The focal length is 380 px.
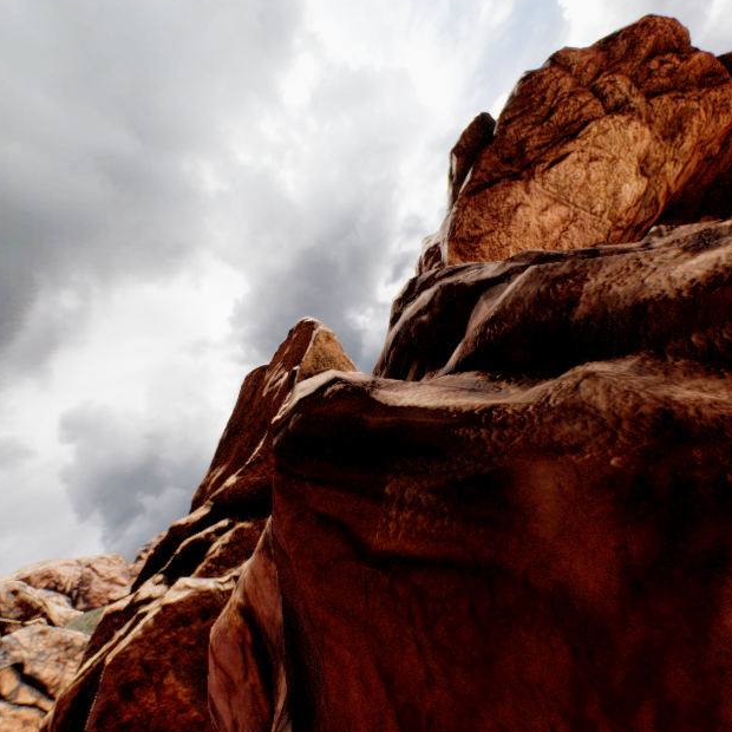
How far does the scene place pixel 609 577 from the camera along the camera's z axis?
8.46 ft

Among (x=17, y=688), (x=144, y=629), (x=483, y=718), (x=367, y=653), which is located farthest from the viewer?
(x=17, y=688)

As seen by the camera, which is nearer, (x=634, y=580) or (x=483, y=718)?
(x=634, y=580)

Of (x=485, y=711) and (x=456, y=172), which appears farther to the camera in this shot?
(x=456, y=172)

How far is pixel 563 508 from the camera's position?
9.44 ft

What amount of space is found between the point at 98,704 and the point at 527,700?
1256cm

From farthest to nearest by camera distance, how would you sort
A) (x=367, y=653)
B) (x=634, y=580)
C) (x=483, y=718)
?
1. (x=367, y=653)
2. (x=483, y=718)
3. (x=634, y=580)

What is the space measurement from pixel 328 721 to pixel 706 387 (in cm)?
440

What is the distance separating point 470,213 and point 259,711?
1147 inches

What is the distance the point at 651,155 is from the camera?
2421 centimetres

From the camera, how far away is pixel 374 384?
5893 millimetres

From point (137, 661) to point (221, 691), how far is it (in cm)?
439

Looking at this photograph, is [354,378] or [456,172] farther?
[456,172]

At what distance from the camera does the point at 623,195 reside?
2329 cm

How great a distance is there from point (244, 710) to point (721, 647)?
25.9ft

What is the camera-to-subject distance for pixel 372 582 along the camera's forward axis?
11.0 feet

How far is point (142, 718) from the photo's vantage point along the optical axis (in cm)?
966

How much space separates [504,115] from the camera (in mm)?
27011

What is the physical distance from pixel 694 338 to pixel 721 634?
2.34m

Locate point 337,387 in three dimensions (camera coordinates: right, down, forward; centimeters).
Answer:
(-40, 30, 520)

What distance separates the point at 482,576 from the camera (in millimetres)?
2998

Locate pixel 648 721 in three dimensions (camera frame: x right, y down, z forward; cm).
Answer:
(166, 209, 227)

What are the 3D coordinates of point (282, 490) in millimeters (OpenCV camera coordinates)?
(-1083, 1613, 4897)
